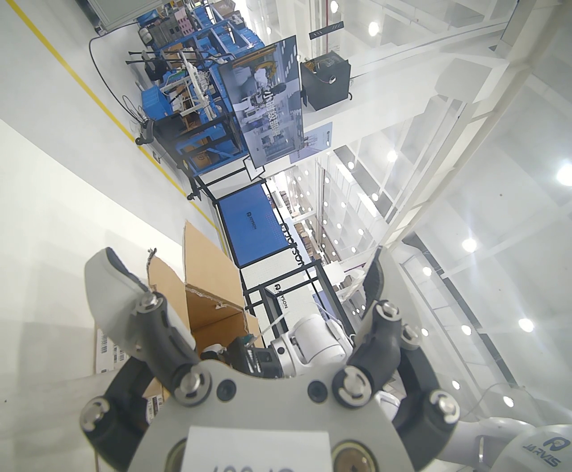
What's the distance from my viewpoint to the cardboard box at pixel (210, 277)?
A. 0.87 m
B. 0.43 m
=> B
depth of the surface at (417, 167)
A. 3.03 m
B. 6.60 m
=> B
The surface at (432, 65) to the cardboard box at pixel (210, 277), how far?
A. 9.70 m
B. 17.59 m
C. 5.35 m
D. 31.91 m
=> C
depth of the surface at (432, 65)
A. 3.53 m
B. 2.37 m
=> A
